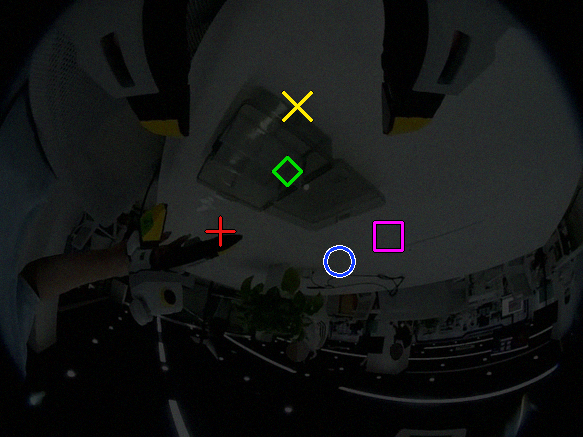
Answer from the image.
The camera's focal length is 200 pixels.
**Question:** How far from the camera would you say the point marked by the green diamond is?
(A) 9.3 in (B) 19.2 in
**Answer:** (A) 9.3 in

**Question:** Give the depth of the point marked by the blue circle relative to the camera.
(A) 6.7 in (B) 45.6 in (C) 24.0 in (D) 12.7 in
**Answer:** (C) 24.0 in

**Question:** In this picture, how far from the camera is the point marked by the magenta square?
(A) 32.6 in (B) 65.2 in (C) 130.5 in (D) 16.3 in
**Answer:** (D) 16.3 in

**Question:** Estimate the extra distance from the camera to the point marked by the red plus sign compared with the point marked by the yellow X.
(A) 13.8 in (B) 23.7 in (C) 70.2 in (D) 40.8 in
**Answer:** (A) 13.8 in

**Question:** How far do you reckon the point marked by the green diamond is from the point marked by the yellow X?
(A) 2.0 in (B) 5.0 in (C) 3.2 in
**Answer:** (C) 3.2 in

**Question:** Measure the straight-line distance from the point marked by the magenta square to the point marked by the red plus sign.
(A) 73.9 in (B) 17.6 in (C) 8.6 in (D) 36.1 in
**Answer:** (B) 17.6 in

